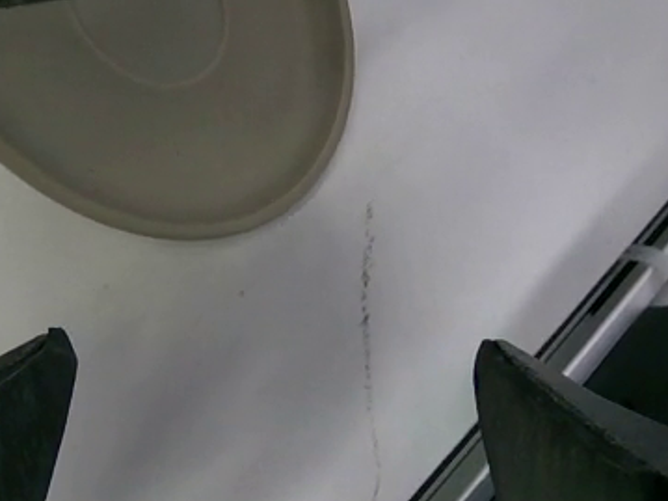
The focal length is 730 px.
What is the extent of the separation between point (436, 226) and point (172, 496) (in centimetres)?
13.0

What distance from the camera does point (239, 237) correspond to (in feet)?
0.77

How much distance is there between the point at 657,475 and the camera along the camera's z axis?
0.08 m

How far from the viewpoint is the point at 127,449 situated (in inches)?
8.34

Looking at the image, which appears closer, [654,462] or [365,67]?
[654,462]

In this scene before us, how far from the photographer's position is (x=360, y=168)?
0.26m

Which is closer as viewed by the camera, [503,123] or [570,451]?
[570,451]

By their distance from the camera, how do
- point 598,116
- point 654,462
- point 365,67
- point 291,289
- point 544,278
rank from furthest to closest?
1. point 598,116
2. point 544,278
3. point 365,67
4. point 291,289
5. point 654,462

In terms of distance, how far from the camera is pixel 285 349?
237 mm

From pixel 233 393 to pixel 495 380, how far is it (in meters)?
0.11

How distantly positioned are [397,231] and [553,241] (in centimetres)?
7.0

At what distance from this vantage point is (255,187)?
233 millimetres

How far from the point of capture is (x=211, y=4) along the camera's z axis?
0.769ft

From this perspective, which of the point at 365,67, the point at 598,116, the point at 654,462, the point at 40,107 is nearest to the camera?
the point at 654,462

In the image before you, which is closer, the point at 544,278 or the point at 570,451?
the point at 570,451

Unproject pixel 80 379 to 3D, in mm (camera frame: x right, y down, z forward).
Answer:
(-74, 38, 209)

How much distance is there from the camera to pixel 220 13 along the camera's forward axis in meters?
0.23

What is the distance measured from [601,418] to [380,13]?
0.20 m

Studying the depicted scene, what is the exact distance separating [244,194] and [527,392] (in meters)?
0.14

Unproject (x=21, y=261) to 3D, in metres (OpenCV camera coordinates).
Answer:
(-0.090, 0.003, 0.206)

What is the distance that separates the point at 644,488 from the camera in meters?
0.08

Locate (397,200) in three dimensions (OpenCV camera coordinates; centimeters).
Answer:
(2.2, -1.8, 26.1)

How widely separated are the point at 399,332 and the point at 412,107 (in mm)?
82
